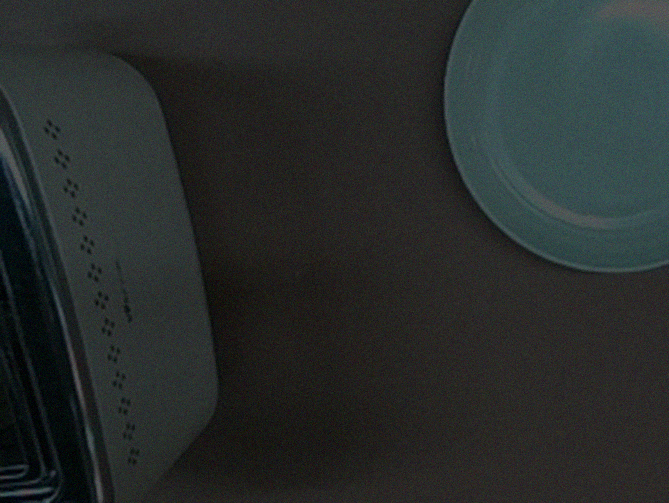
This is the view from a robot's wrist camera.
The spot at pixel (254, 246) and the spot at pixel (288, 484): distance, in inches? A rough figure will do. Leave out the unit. 6
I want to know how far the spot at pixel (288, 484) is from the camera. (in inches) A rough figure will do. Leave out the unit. 23
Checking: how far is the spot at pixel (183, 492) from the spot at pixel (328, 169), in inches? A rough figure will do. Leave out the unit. 10
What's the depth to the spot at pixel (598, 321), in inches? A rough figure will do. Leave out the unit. 21
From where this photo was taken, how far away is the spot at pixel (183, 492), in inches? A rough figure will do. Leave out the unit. 24
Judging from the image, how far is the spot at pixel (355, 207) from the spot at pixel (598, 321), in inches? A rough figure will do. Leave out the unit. 7
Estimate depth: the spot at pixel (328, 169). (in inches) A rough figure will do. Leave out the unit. 21
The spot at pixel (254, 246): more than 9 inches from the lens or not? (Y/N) Y
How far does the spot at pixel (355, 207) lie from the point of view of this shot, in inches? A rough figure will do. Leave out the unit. 22
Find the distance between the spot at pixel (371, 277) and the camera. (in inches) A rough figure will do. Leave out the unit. 22
